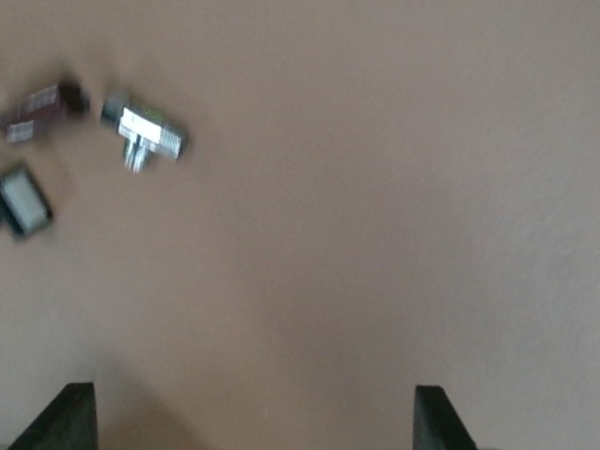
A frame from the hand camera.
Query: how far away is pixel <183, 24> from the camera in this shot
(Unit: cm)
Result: 33.6
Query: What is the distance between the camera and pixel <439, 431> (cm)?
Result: 12.5
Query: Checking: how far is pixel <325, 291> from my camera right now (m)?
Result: 0.401
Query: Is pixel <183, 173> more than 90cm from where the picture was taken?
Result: no
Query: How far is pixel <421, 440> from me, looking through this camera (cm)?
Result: 14.4
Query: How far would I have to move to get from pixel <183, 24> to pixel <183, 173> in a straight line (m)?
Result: 0.102
